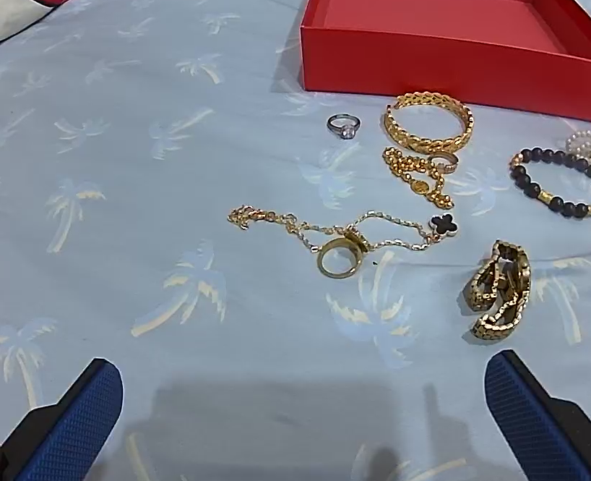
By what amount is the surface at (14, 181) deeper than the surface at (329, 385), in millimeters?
roughly 89 mm
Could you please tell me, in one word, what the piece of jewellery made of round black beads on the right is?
Bracelet
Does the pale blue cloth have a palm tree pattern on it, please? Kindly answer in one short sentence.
Yes, the cloth is printed with palm trees.
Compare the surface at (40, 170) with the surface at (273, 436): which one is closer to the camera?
the surface at (273, 436)
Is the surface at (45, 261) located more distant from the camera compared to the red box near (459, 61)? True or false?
false
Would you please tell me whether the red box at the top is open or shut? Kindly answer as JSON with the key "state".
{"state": "open"}
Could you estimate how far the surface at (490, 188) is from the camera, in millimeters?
roughly 229 mm
